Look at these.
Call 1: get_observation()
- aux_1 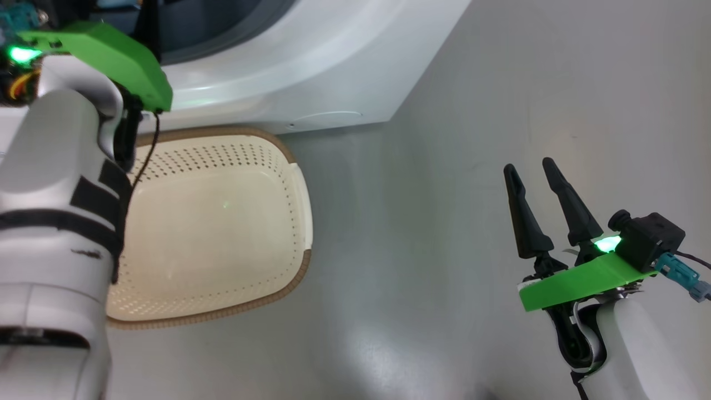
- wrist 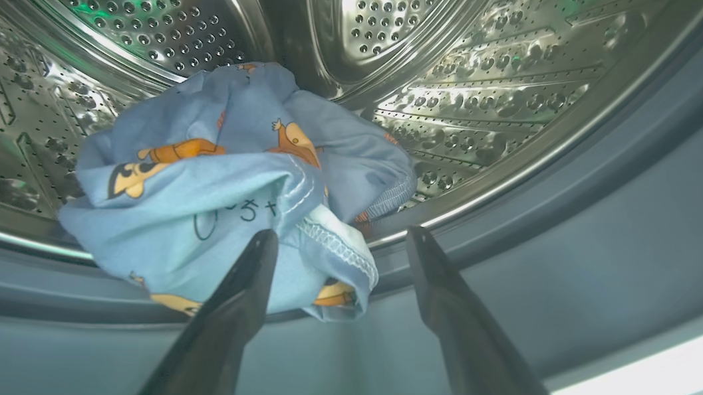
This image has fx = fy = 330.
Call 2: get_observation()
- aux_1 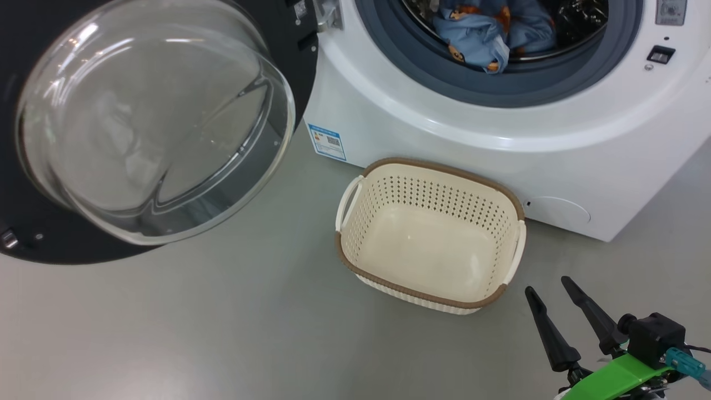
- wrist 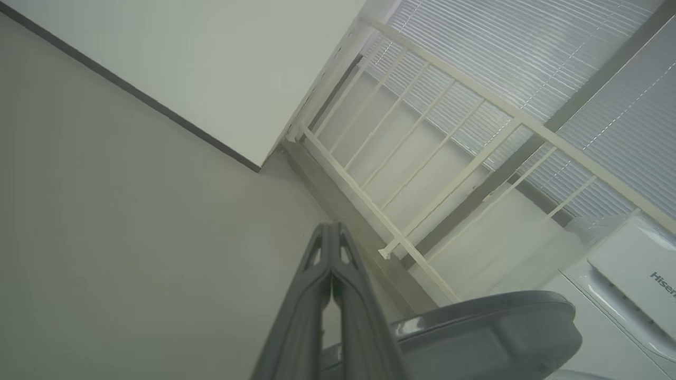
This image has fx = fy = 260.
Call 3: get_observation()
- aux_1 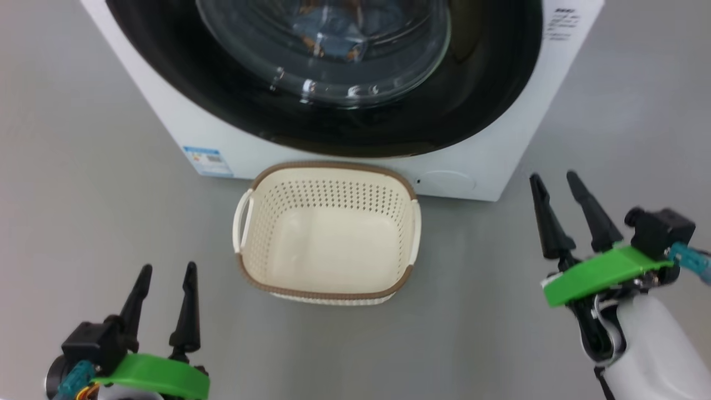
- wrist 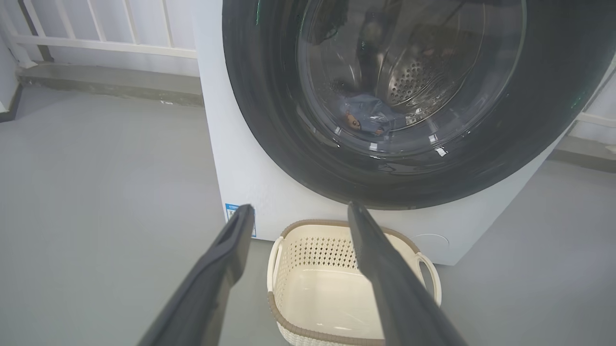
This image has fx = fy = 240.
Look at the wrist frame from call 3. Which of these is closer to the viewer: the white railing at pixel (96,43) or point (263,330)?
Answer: Point (263,330).
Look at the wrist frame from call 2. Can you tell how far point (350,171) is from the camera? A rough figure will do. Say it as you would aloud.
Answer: One thousand four hundred ninety-eight millimetres.
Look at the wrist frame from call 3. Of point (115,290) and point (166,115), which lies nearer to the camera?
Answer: Point (115,290).
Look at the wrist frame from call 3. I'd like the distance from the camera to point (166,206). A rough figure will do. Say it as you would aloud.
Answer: Six hundred thirty-nine millimetres.
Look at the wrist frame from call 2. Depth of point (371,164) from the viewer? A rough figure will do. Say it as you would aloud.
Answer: One thousand four hundred twenty-seven millimetres.
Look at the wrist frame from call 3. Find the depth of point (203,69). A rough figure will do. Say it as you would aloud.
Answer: Three hundred forty-eight millimetres.
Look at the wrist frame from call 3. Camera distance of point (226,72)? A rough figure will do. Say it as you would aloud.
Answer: Three hundred forty-five millimetres.
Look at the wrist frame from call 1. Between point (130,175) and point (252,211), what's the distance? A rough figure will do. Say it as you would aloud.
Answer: Fifty-three millimetres.
